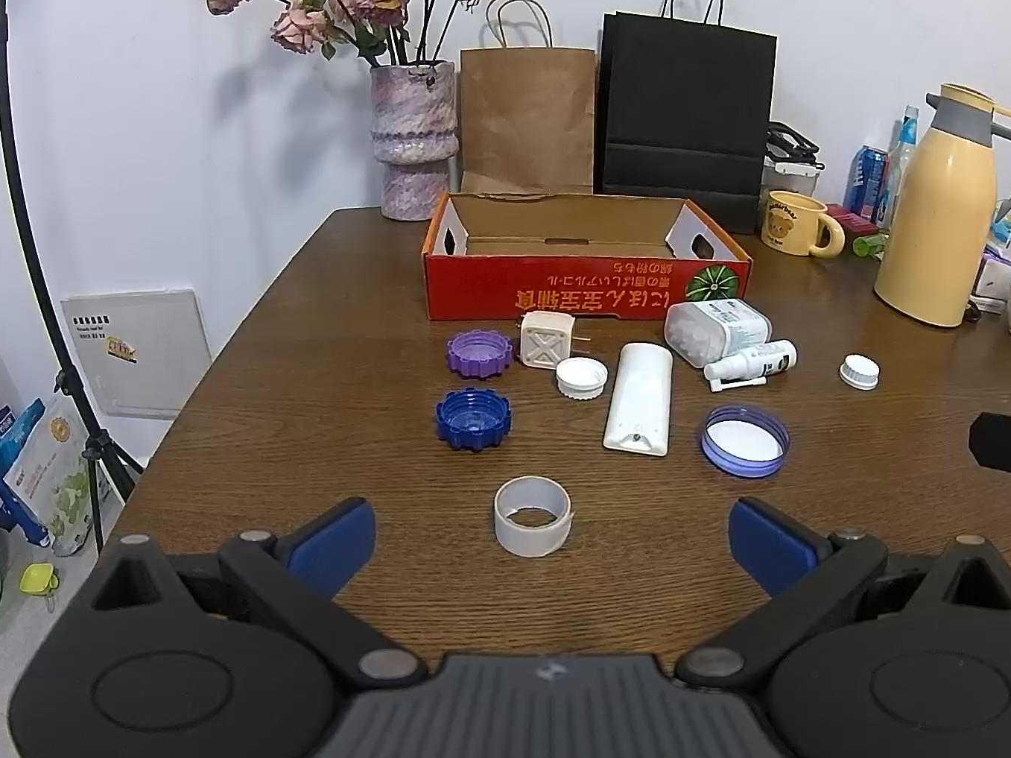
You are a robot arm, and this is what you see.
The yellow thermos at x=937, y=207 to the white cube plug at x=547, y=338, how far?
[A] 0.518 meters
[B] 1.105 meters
[A] 0.518 meters
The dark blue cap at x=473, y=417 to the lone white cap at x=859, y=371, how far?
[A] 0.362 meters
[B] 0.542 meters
[A] 0.362 meters
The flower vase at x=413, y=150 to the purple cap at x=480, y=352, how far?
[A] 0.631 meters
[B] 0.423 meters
[B] 0.423 meters
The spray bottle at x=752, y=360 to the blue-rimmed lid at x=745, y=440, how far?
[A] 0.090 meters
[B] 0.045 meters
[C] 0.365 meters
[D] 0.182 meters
[A] 0.090 meters
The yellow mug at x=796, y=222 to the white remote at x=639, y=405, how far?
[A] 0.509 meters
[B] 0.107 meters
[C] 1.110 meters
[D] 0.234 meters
[A] 0.509 meters
